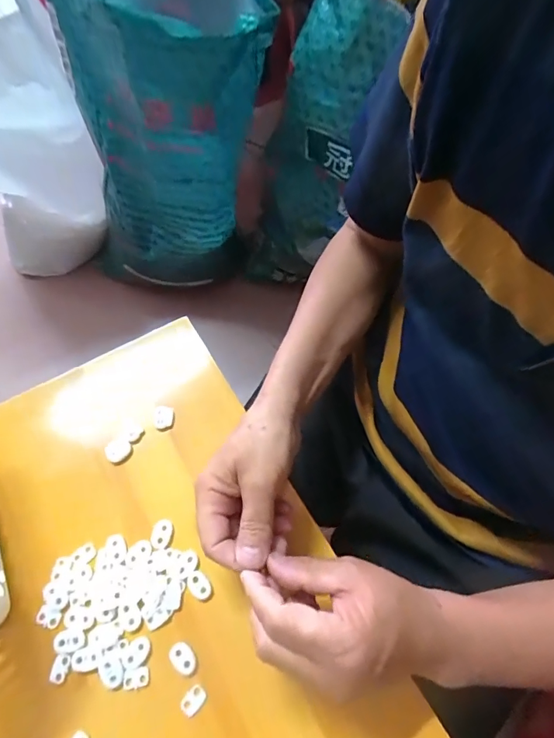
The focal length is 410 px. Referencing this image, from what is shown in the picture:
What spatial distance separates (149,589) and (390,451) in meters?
0.268

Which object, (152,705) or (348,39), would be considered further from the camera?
(348,39)

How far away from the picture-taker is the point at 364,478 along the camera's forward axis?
440 mm

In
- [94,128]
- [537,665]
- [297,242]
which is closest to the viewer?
[537,665]

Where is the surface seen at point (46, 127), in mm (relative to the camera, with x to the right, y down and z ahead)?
(-431, -451, 774)

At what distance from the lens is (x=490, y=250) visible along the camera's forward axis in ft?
0.882

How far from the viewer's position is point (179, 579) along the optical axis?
0.341 m

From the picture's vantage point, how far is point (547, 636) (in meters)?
0.273

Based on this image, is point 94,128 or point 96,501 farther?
point 94,128

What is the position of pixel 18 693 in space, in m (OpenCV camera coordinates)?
(-0.191, 0.241, 0.307)

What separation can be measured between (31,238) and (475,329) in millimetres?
1014

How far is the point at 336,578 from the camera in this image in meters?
0.276

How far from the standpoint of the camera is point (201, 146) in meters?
0.699

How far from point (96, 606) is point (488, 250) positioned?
391 millimetres

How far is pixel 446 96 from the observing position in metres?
0.245

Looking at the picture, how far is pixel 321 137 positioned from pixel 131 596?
0.778 meters

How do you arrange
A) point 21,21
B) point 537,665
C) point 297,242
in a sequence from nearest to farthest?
point 537,665 → point 21,21 → point 297,242

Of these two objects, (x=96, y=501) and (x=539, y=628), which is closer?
(x=539, y=628)

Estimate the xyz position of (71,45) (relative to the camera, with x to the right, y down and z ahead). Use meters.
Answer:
(-0.303, -0.477, 0.612)

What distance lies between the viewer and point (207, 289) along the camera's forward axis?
1.038 m

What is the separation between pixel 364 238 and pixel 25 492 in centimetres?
40.1

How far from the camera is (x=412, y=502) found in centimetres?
43.1

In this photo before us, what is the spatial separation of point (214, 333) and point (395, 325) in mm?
770
